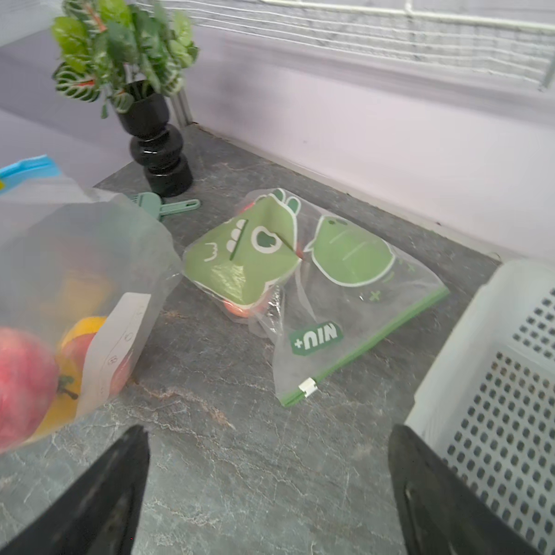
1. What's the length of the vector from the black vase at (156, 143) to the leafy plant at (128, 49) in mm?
153
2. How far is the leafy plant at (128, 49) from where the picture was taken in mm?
441
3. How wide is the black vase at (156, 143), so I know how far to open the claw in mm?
99
